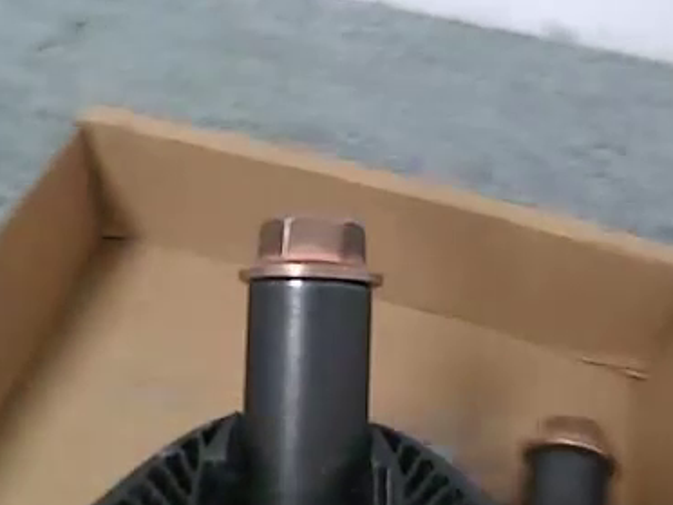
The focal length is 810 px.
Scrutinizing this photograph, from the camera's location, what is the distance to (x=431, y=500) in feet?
0.322

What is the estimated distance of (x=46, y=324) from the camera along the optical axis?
20.3cm

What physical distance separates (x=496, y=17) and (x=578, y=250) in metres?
0.165

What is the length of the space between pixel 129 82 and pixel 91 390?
0.128 metres

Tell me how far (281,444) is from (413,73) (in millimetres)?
216

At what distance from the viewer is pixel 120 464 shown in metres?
0.186

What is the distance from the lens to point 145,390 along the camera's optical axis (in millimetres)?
199

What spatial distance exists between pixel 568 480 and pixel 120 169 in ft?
0.427

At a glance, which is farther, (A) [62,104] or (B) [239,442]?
(A) [62,104]

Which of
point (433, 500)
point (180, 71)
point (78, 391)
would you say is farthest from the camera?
point (180, 71)

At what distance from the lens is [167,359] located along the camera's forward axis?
205mm

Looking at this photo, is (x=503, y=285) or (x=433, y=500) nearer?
(x=433, y=500)

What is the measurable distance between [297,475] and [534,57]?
24.5cm

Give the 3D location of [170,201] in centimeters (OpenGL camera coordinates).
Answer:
(-4.3, 1.3, -21.2)

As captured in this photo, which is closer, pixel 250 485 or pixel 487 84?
pixel 250 485

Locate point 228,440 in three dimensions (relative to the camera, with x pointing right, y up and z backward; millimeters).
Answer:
(-14, -25, -110)

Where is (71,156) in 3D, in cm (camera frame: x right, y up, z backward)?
(-6.3, 2.3, -19.8)

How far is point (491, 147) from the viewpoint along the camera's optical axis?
0.274 m

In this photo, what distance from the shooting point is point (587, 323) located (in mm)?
205

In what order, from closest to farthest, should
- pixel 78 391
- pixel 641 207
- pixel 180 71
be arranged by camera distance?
pixel 78 391 → pixel 641 207 → pixel 180 71

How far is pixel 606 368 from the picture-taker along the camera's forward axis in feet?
0.696

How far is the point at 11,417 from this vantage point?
7.54 inches

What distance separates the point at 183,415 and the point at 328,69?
0.151 meters
